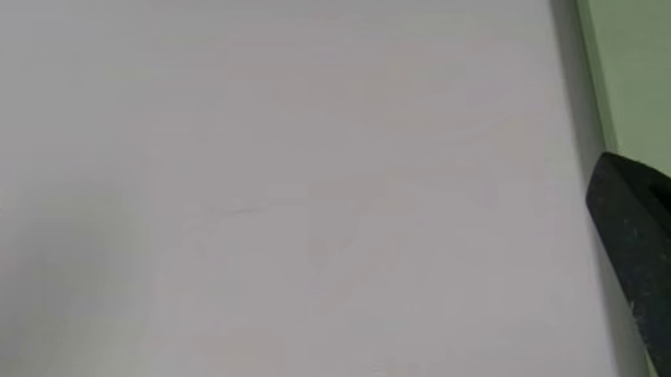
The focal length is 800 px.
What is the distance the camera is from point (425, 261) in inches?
12.14

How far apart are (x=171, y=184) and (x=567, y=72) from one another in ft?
0.579

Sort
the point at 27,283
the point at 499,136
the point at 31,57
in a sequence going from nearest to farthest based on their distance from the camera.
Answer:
the point at 27,283, the point at 31,57, the point at 499,136

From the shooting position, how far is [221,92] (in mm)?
314

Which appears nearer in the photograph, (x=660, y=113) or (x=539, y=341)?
(x=539, y=341)

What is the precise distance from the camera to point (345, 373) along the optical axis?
28.6 centimetres

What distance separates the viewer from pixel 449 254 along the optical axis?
31.1cm

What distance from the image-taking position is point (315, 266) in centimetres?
29.7

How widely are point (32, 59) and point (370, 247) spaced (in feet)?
0.492

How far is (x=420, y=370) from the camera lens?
0.293m

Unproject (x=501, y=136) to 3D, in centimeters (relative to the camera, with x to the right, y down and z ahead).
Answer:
(6.5, -2.1, 33.5)

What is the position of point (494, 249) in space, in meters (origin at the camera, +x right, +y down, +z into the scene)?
(0.060, 0.023, 0.317)

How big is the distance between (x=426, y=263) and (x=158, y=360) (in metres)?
0.107

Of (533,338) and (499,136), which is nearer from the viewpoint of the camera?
(533,338)

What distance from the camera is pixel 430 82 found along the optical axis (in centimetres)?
33.8

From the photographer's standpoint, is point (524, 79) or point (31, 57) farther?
point (524, 79)

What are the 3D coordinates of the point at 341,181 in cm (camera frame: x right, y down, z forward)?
(0.1, -0.3, 31.2)

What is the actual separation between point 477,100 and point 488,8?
0.046 m

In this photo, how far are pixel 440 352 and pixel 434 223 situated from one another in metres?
0.050

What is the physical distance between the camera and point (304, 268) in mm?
296

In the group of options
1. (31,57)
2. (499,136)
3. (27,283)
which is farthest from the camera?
(499,136)

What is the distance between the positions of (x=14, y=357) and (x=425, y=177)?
0.169 metres

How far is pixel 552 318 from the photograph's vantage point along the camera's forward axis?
31.2 cm
